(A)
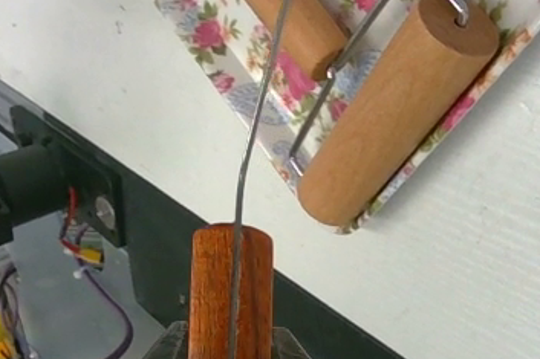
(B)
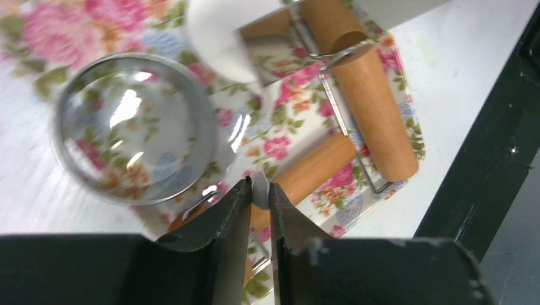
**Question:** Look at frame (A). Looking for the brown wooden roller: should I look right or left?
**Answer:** Right

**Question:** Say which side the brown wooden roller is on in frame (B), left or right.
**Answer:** Right

